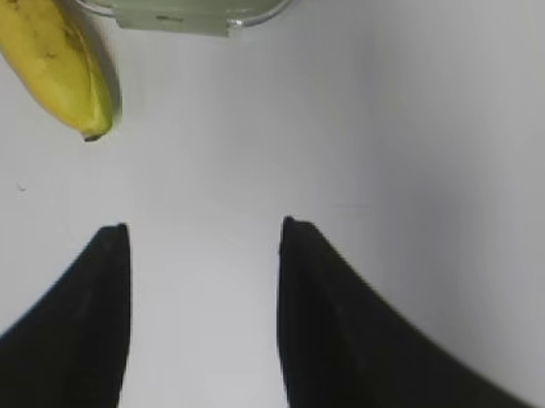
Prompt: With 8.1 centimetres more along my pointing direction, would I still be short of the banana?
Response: Yes

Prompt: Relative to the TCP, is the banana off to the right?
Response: No

